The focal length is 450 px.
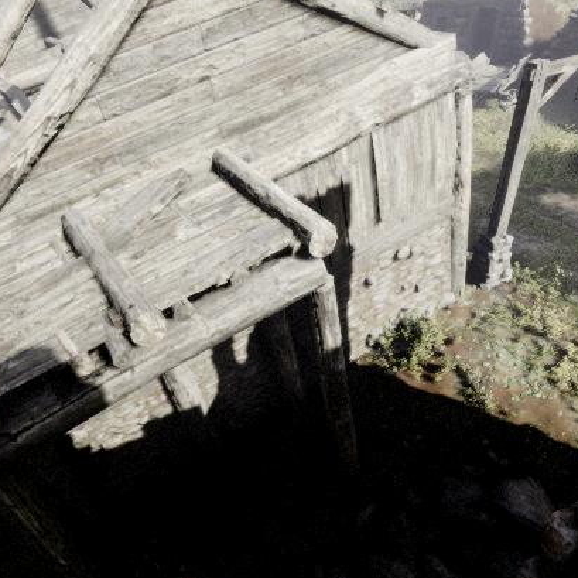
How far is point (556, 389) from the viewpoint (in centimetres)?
972

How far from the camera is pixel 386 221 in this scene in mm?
9297

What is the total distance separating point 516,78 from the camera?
66.8 feet

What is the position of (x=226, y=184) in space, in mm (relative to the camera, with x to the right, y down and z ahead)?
(-888, -1401, 6423)

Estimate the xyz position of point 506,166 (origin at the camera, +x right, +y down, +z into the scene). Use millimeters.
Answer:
(4573, -2524, 10782)

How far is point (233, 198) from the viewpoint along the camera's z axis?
619 cm

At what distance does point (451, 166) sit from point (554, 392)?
4992 millimetres

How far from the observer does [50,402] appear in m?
4.37

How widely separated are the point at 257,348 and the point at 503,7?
67.2 feet

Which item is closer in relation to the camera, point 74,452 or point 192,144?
point 192,144

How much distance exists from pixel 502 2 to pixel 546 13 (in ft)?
5.81

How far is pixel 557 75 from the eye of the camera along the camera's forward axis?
10119mm

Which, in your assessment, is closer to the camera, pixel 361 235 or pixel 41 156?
pixel 41 156

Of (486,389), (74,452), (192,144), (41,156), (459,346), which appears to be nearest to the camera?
(41,156)

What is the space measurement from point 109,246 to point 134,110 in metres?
1.77

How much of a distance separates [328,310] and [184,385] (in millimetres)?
3115

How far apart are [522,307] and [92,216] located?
9.94 m

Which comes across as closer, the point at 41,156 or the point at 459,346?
the point at 41,156

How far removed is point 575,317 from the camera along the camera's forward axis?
1121cm

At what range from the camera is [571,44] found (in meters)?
20.0

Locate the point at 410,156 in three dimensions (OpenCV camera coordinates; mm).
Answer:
(2120, -2310, 8872)

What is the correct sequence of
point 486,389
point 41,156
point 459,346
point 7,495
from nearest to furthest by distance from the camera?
point 7,495 < point 41,156 < point 486,389 < point 459,346

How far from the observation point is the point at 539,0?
2147 centimetres
